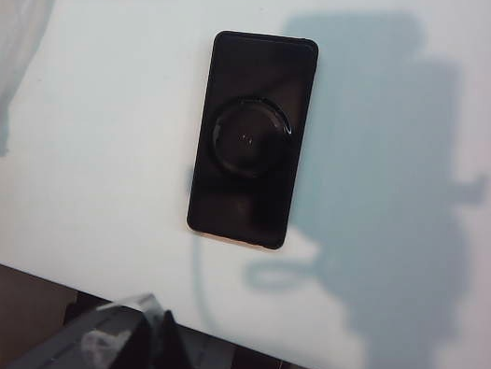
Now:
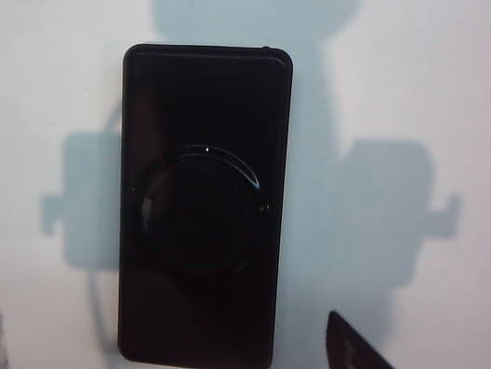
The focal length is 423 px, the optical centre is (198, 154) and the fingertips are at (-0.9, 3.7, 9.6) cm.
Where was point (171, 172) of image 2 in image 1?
[234, 109]
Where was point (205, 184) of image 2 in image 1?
[254, 119]
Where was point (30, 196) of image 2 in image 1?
[142, 121]
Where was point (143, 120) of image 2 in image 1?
[221, 76]
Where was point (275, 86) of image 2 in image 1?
[306, 64]
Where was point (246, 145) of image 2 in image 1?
[283, 97]
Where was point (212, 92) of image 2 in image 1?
[266, 63]
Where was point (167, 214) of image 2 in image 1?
[229, 135]
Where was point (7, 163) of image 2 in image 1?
[130, 99]
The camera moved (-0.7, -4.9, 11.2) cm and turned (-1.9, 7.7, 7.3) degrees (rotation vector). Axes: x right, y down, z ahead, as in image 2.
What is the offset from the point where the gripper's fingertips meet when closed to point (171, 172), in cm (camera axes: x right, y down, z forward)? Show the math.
Match in image 1: (234, 109)
Lens distortion: small
Corrected for the turn = (234, 109) rotated by (1.9, -7.7, -7.3) degrees = (170, 94)
Parallax in y = 94 − 172 = -78 px
Pixels from centre = 94 − 154 = -60 px
Depth = (focal length × move down − pixels from centre × move ahead) ÷ parallax = (423 × (-4.9) − (-60) × 11.2) ÷ (-78) = (-2072.7 − (-672)) ÷ (-78) = -1400.7 ÷ (-78) = 18.0 cm
Right of the camera = (x − centre x) × depth ÷ focal length = (171 − 198) × 18.0 ÷ 423 = -1.1 cm
Down from the camera = (y − centre y) × depth ÷ focal length = (172 − 154) × 18.0 ÷ 423 = 0.8 cm
From the fingertips = (right, down, depth) − fingertips = (-1.1, 0.8, 18.0) − (-0.9, 3.7, 9.6) = (-0.2, -2.9, 8.4) cm
Between the fingers? no
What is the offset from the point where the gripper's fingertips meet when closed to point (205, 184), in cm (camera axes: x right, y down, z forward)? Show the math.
Match in image 1: (254, 119)
Lens distortion: small
Corrected for the turn = (254, 119) rotated by (1.9, -7.7, -7.3) degrees = (191, 102)
Parallax in y = 102 − 184 = -82 px
Pixels from centre = 102 − 154 = -52 px
Depth = (focal length × move down − pixels from centre × move ahead) ÷ parallax = (423 × (-4.9) − (-52) × 11.2) ÷ (-82) = (-2072.7 − (-582.4)) ÷ (-82) = -1490.3 ÷ (-82) = 18.2 cm
Right of the camera = (x − centre x) × depth ÷ focal length = (205 − 198) × 18.2 ÷ 423 = 0.3 cm
Down from the camera = (y − centre y) × depth ÷ focal length = (184 − 154) × 18.2 ÷ 423 = 1.3 cm
From the fingertips = (right, down, depth) − fingertips = (0.3, 1.3, 18.2) − (-0.9, 3.7, 9.6) = (1.2, -2.4, 8.6) cm
Between the fingers? no
